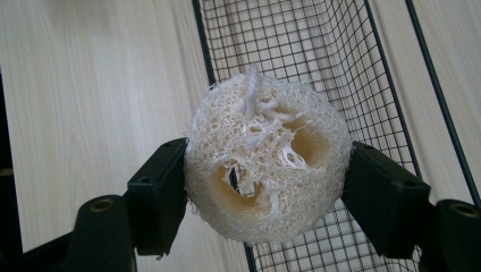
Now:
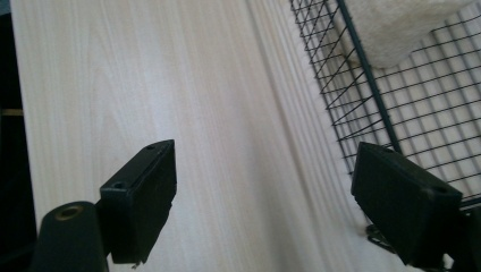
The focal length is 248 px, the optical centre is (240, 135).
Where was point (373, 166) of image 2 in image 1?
on the gripper
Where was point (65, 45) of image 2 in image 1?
[51, 152]
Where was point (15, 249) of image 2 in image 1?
out of view
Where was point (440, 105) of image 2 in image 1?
[331, 219]
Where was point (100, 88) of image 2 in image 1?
[79, 190]
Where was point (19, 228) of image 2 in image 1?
out of view
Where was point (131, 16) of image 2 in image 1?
[104, 130]
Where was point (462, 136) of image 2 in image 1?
[343, 243]
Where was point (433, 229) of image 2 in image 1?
on the gripper
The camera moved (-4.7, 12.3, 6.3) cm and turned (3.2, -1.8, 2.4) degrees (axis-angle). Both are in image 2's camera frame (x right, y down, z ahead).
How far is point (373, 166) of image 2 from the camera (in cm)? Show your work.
In image 1: it moves with the camera, so can't triangulate
Depth ~ 8.3 cm
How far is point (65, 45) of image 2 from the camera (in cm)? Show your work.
In image 1: (51, 152)
Lens distortion: small
Corrected for the turn = (51, 152) rotated by (-3.2, 1.8, -2.4) degrees = (63, 173)
Shift in y = 173 - 45 = 128 px
Pixels from centre = 173 - 135 = 38 px
Depth = (focal length * move down - pixels from centre * move ahead) / shift = (248 * 12.3 - 38 * 6.3) / 128 = (3050.4 - 239.4) / 128 = 2811 / 128 = 22.0 cm
